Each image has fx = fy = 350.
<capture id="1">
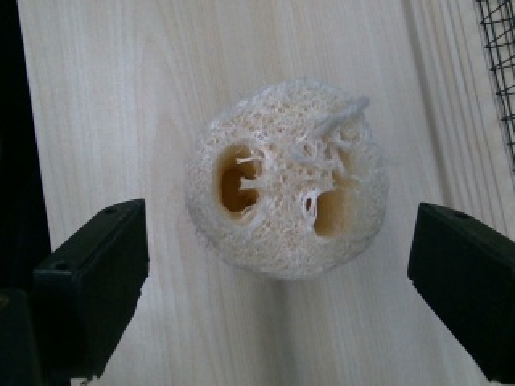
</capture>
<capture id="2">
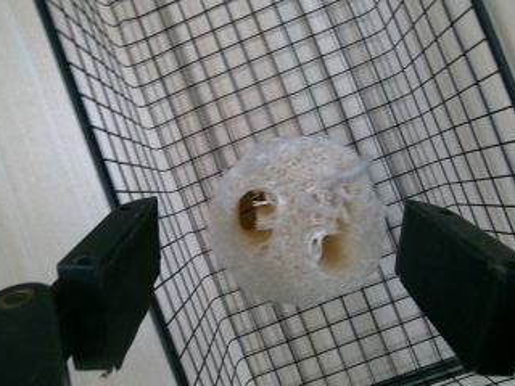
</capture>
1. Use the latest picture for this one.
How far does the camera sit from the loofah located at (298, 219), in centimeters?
approx. 11.9 cm
